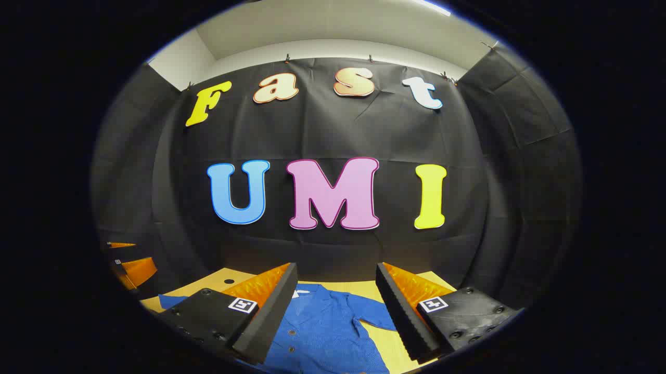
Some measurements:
(1) Guess how far the spot at (374, 172) is from the lens.
Solution: 633mm
(2) Say whether the spot at (220, 170) is located less than 1000mm from the camera that shot this. (Y/N)
Solution: Y
(3) What's the distance from my viewpoint to the spot at (435, 204)?
Solution: 633mm
